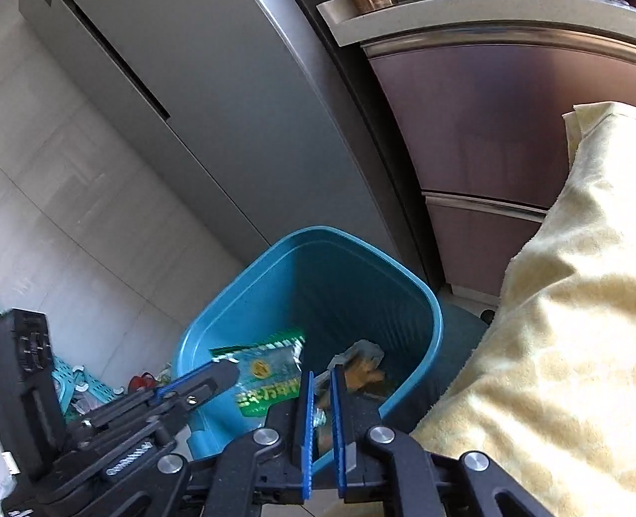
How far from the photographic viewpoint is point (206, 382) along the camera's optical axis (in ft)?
0.545

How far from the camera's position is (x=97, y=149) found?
2.913 ft

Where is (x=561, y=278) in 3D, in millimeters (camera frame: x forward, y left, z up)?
(95, -98, -4)

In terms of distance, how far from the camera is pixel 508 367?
87 mm

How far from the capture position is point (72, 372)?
0.849 meters

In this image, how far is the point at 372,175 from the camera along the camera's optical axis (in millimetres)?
548

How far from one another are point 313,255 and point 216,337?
12.4 cm

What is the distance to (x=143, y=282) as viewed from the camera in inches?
44.43

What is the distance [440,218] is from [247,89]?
1.518ft

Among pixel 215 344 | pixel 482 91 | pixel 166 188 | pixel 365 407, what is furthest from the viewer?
pixel 166 188

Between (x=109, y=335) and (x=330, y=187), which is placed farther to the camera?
(x=109, y=335)

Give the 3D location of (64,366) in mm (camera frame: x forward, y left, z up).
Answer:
(824, 985, -371)

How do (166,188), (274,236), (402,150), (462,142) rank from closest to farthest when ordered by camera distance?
(462,142) < (402,150) < (274,236) < (166,188)

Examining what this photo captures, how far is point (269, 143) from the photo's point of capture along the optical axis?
591mm

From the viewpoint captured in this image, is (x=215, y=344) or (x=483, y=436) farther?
(x=215, y=344)

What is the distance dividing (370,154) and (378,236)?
191 mm

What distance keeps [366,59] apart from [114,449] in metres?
0.592

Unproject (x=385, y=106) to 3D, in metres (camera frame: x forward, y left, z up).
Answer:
(0.517, -0.124, 0.289)

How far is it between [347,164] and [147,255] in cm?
96.7

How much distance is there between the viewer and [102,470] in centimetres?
8.1

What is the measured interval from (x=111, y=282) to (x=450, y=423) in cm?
128.2

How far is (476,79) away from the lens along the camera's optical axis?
1.116ft
